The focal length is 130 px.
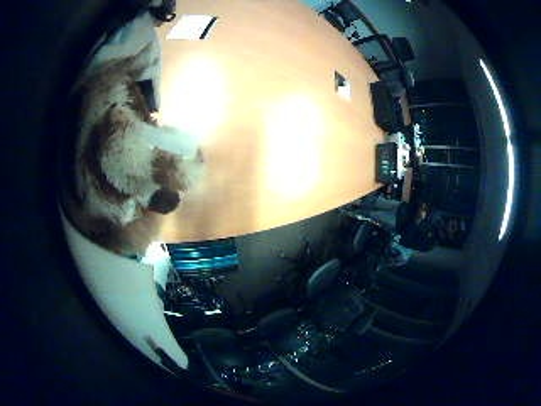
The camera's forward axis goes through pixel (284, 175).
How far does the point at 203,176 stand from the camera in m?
0.29

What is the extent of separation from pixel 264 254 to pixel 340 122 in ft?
4.79

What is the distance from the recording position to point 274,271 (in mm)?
1352

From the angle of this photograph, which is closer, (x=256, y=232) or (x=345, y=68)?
(x=345, y=68)

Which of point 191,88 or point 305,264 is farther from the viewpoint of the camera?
point 305,264

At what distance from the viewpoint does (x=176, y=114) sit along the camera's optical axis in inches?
9.36

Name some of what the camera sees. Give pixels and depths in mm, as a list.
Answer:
- orange wooden table (288, 136): 430 mm

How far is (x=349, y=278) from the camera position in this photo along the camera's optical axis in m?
1.34

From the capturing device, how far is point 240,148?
1.132 ft

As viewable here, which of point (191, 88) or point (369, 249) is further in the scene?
point (369, 249)

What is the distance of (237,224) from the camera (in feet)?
1.16

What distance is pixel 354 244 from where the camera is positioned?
1.39 metres

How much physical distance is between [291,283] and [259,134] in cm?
213.1

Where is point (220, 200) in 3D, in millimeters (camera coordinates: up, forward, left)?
(-79, 324, 179)

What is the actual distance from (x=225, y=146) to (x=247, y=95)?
170 millimetres

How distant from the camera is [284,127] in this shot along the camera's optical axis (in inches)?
16.51

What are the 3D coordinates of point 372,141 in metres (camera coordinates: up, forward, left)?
(0.255, 0.885, -0.729)

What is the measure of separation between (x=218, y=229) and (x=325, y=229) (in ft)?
6.11
